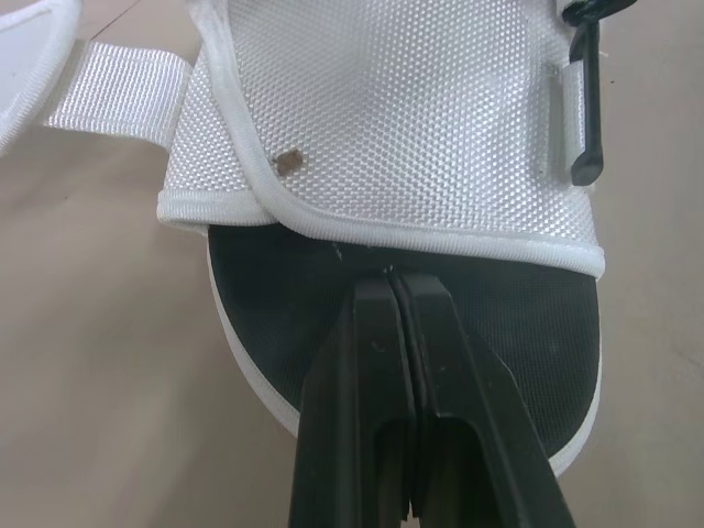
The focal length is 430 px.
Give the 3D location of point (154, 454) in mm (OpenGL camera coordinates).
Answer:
(-48, -46, -103)

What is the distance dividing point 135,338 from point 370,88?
3.66 inches

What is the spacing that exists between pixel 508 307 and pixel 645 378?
41 millimetres

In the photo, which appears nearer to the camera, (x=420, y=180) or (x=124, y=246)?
(x=420, y=180)

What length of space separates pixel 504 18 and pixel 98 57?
10.4 centimetres

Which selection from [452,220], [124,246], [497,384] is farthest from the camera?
[124,246]

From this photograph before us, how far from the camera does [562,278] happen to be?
9.8 centimetres

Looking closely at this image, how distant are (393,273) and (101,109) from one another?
84 millimetres

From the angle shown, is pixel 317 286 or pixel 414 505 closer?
pixel 414 505

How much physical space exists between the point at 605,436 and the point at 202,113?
120 millimetres

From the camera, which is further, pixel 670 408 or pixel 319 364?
pixel 670 408

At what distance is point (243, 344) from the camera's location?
0.304ft

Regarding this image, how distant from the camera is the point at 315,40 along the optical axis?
105mm

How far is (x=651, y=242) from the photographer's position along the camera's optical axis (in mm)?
124

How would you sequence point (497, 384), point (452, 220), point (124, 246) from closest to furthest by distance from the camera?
1. point (497, 384)
2. point (452, 220)
3. point (124, 246)

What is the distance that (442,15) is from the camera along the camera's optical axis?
0.11 m

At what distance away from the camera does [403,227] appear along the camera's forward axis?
93 millimetres

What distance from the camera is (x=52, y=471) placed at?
105 millimetres

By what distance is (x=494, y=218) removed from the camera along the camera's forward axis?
94 millimetres

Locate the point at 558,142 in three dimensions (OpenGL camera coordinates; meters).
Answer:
(0.048, 0.029, -0.101)

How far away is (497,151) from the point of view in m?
0.10

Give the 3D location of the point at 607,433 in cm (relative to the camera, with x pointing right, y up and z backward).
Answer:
(5.8, -3.9, -9.7)
